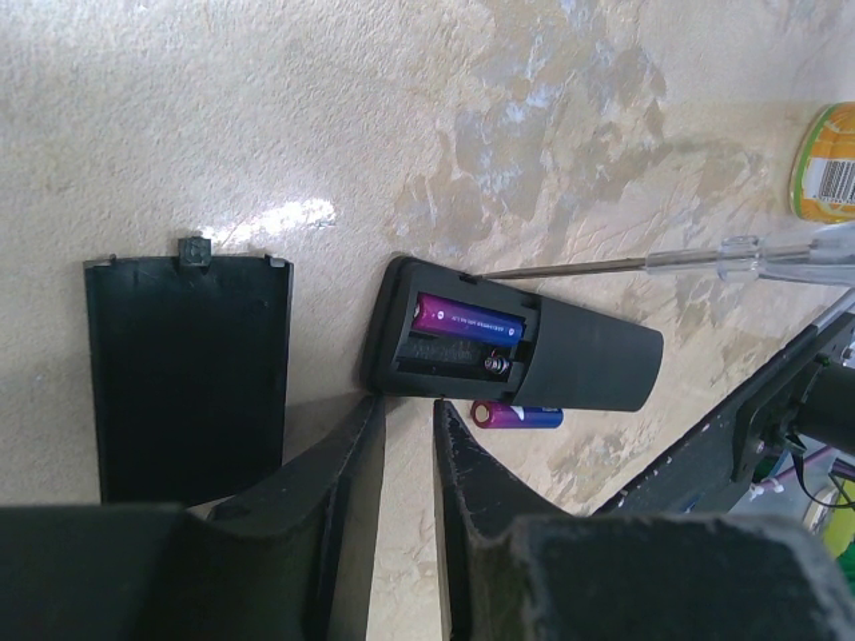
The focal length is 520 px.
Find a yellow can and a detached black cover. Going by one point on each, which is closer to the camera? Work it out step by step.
Yellow can: pixel (823, 172), depth: about 27.3 cm
Detached black cover: pixel (189, 330), depth: about 10.5 cm
Compare the depths: 10.5 < 27.3
Closer: detached black cover
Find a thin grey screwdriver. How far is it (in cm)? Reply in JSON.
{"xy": [818, 254], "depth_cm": 9.6}
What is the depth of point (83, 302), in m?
0.10
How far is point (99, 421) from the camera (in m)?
0.10
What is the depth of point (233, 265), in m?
0.11
